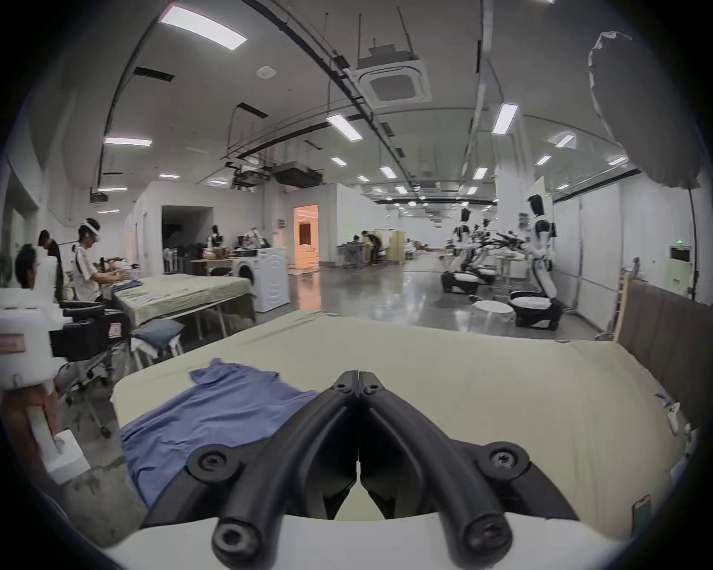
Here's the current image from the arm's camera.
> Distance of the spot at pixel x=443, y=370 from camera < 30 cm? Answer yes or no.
no
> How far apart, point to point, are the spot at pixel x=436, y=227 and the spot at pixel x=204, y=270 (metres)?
roughly 7.493 m
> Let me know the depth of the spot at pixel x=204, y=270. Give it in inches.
roughly 121.5 in
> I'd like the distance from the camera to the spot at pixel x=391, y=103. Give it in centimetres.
roughly 259.5 cm
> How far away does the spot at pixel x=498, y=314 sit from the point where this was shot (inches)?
roughly 50.3 in
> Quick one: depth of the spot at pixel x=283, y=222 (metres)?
roughly 7.837 m
